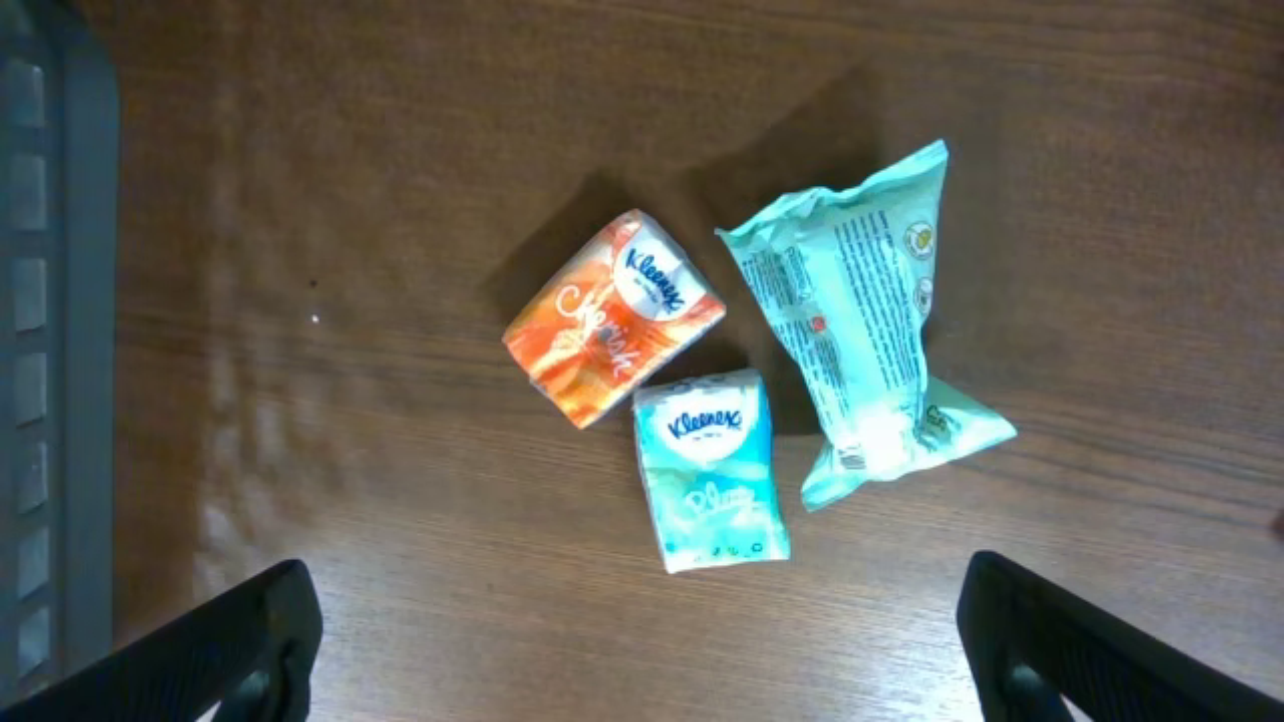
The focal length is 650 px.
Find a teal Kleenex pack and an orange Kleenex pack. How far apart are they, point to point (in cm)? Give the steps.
Teal Kleenex pack: at (703, 418), depth ≈ 25.1 cm
Orange Kleenex pack: at (626, 303), depth ≈ 25.1 cm
Gap in the image plane ≈ 5.3 cm
Depth gap = 25.1 − 25.1 = 0.0 cm
Distance = √(gap in the image plane² + depth gap²) = √(5.3² + 0.0²) = 5.3 cm
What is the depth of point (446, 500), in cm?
29.9
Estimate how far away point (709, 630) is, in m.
0.30
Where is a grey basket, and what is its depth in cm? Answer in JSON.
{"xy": [61, 107], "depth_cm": 25.5}
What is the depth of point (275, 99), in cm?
27.1
